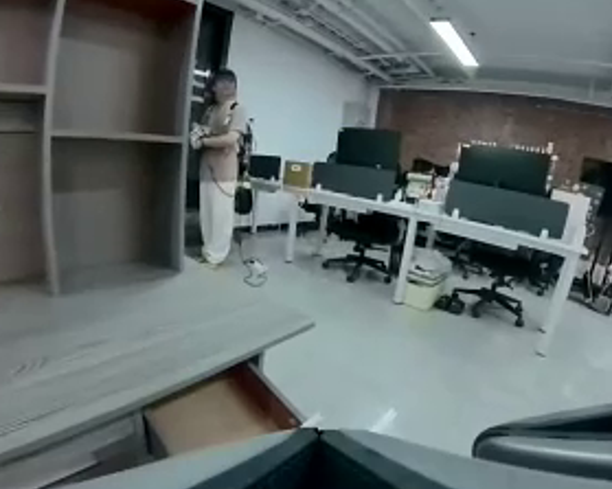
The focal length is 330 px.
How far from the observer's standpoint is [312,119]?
4.775 m

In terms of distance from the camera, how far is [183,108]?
2.047 feet

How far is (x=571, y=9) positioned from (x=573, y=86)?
6.126 ft

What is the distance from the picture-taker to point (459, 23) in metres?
3.230

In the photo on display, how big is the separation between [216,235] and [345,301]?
123.4cm

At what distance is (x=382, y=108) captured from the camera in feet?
18.053

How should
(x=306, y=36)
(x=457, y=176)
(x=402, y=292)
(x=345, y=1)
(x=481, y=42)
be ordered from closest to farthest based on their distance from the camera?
(x=457, y=176) < (x=402, y=292) < (x=345, y=1) < (x=481, y=42) < (x=306, y=36)

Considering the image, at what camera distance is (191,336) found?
1.472ft

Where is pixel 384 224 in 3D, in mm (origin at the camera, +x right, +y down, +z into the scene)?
(752, -194, 3101)

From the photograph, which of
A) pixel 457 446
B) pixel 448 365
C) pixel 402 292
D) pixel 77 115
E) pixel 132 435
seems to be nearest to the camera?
pixel 132 435

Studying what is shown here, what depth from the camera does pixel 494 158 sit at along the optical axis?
2066 mm

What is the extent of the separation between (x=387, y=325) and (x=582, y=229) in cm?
144.3

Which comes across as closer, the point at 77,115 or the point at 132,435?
the point at 132,435

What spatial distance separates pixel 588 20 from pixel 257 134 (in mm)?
3925

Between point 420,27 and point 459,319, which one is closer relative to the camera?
point 459,319

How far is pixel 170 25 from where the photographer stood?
617 millimetres

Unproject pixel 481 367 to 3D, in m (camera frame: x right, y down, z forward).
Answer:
(1.045, 0.726, 1.739)

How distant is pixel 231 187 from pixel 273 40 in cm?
247.6

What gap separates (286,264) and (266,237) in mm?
1057

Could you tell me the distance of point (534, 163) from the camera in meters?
1.886

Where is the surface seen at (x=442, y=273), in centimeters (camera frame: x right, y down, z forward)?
(109.2, 22.2, 252.2)

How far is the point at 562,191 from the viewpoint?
180.2cm
